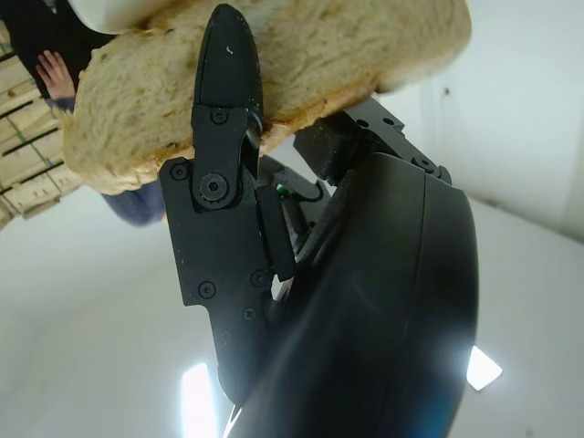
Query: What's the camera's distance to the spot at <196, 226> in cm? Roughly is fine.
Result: ~8 centimeters
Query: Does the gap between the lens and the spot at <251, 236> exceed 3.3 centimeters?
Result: yes
